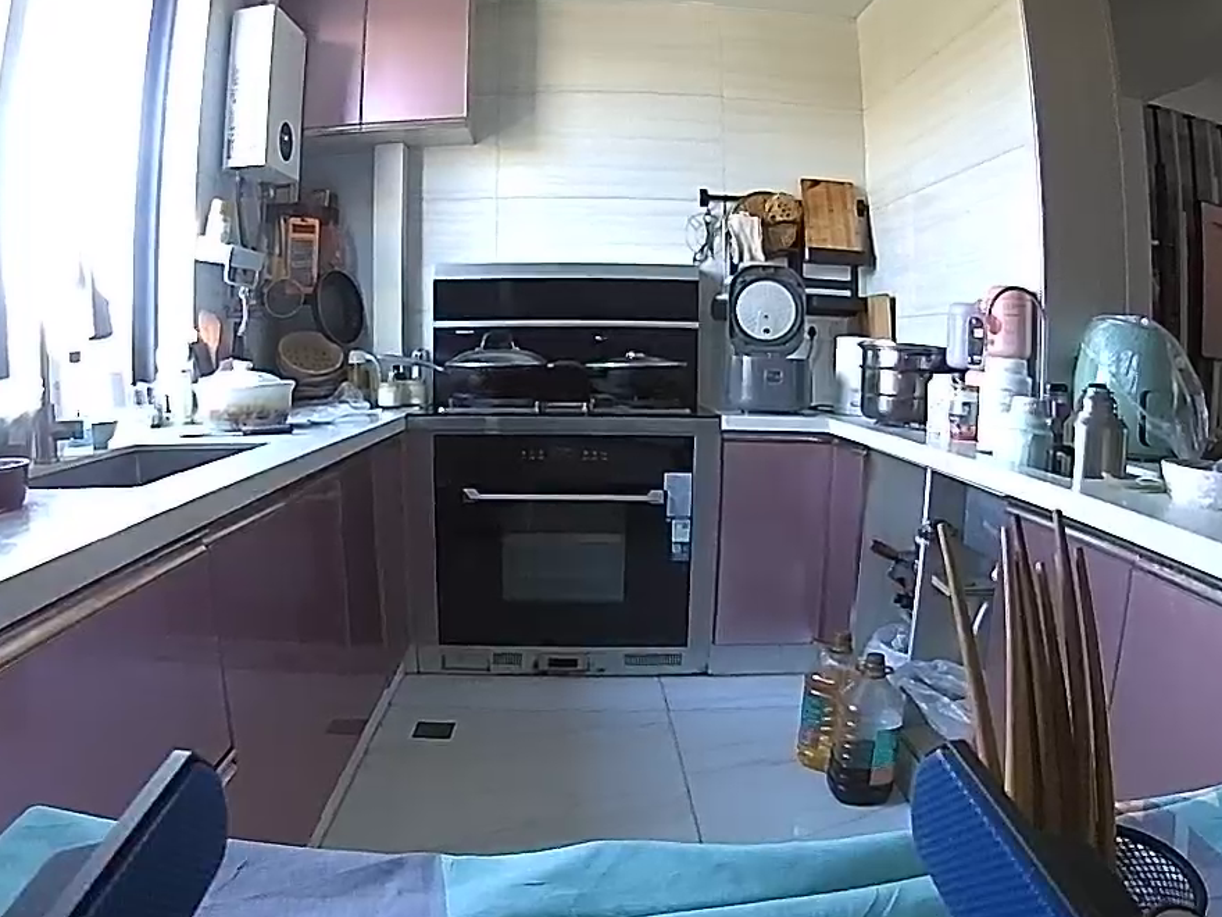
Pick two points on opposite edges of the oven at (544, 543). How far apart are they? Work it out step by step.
Actual size ≈ 79.0 cm
Opposite edges: (434, 541), (711, 547)
Size in the image = √((711 − 434)² + (547 − 541)²) = 277 px
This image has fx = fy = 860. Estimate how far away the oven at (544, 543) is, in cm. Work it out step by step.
Distance from the camera = focal length × actual size / size in the image = 860 × 79.0 / 277 = 245.3 cm
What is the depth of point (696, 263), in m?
2.78
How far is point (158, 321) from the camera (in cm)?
211.8
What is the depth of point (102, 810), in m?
0.72
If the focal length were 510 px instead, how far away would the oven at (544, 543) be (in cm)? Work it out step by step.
Distance from the camera = focal length × actual size / size in the image = 510 × 79.0 / 277 = 145.5 cm
